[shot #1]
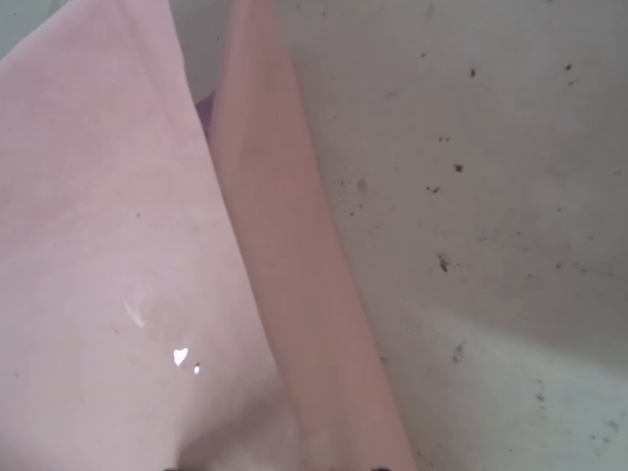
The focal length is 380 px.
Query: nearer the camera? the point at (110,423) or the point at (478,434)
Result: the point at (110,423)
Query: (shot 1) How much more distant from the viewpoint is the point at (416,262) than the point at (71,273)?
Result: 4.9 centimetres
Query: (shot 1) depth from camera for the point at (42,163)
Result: 9.9 centimetres
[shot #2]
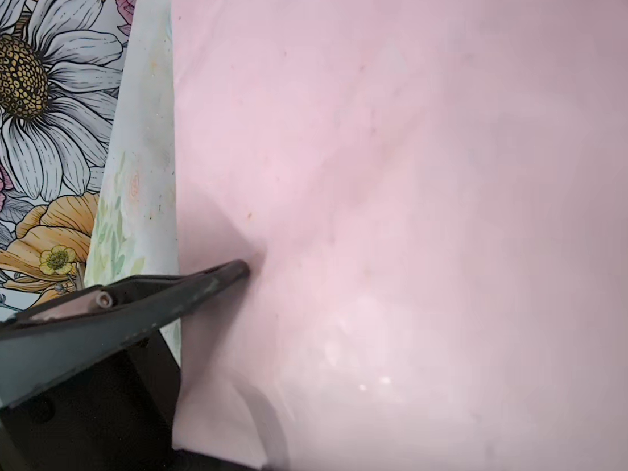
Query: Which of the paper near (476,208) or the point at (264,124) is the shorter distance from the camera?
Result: the paper near (476,208)
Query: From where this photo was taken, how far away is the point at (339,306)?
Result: 6.6 centimetres
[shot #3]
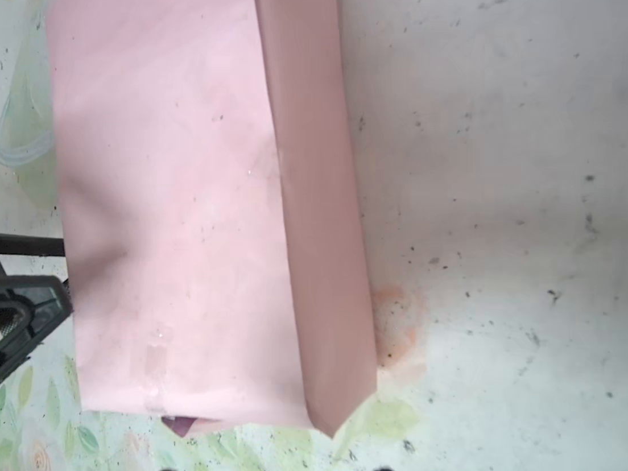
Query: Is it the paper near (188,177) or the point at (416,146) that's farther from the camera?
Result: the point at (416,146)
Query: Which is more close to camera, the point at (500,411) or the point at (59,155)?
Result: the point at (500,411)
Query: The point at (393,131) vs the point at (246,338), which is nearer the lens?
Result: the point at (246,338)
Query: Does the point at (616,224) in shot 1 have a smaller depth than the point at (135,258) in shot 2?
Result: yes
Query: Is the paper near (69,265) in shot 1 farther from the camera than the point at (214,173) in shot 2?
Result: no
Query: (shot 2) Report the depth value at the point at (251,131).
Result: 10.9 centimetres
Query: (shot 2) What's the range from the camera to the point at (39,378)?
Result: 9.8 centimetres
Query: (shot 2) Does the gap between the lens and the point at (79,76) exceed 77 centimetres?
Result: no
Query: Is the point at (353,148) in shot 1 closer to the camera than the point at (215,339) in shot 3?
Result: no
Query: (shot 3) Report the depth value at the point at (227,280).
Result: 13.1 centimetres
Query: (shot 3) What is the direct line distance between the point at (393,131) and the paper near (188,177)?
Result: 9.7 centimetres
